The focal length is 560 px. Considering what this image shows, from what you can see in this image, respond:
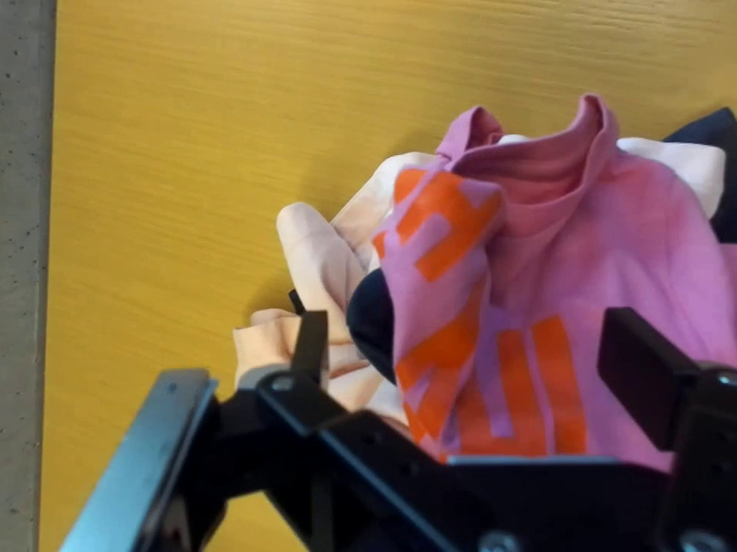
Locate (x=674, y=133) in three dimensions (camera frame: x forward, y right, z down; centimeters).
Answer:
(26.7, 14.5, -6.8)

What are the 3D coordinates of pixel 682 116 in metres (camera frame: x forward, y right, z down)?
(0.268, 0.149, -0.076)

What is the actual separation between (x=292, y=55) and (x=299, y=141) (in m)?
0.050

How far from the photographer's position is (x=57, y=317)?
455mm

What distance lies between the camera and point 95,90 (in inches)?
15.68

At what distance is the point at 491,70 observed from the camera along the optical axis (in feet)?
0.972

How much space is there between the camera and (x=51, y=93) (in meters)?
0.417

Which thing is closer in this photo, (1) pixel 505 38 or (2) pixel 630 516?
(2) pixel 630 516

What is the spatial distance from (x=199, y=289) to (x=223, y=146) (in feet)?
0.334

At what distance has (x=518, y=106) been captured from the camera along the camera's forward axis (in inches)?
11.59

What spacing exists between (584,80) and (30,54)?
0.370 meters

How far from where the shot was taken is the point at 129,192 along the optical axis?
40.4cm

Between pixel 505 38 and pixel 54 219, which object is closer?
pixel 505 38

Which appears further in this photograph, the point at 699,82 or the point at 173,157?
the point at 173,157

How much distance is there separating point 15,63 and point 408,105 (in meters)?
0.282

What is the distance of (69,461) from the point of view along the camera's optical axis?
19.01 inches

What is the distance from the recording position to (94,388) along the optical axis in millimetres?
455

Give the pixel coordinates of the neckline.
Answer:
[538, 168]
